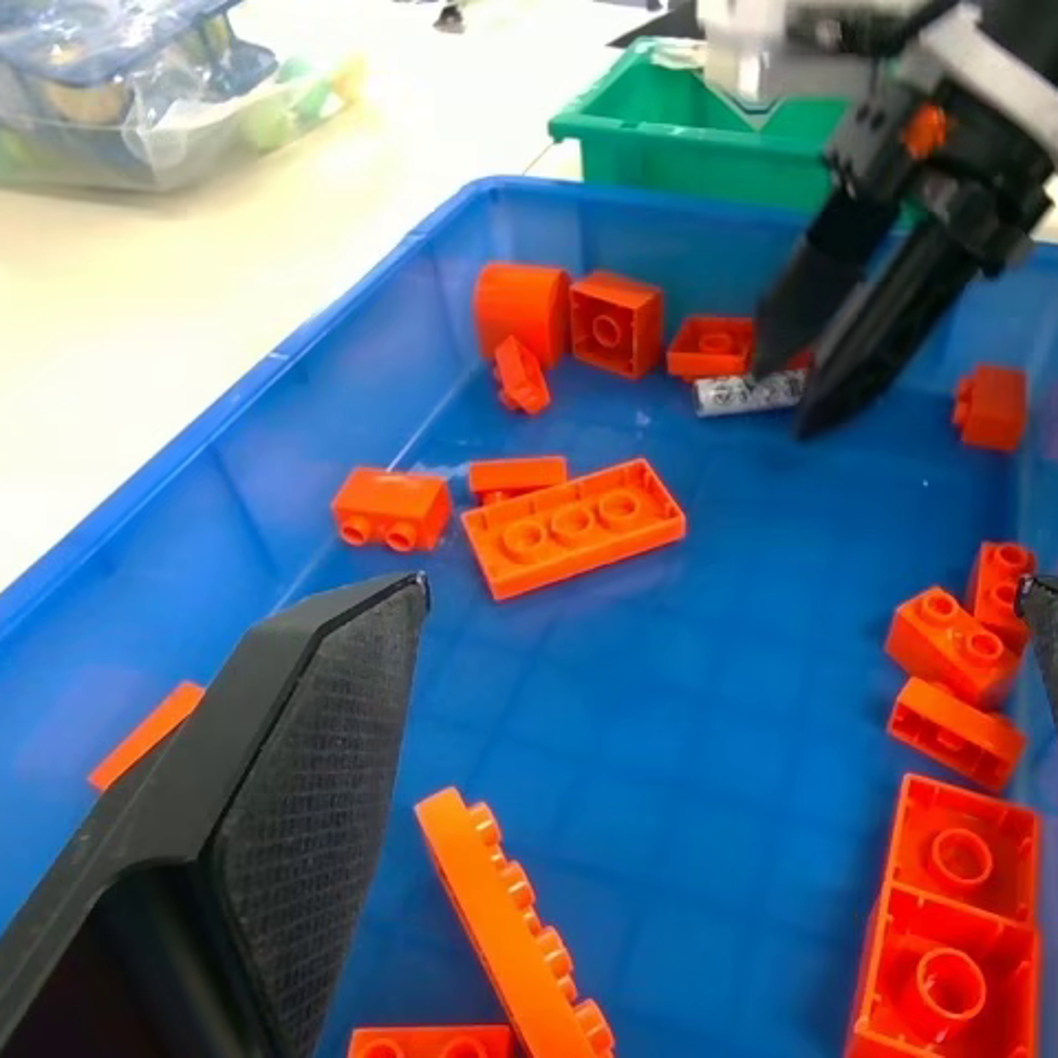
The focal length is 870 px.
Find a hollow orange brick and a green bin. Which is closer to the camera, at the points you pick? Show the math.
Hollow orange brick: at (521, 953), depth: about 16.3 cm
Green bin: at (653, 126), depth: about 32.7 cm
Comparison: 16.3 < 32.7
Closer: hollow orange brick
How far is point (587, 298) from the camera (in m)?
0.33
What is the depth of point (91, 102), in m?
0.42
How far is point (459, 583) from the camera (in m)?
0.26
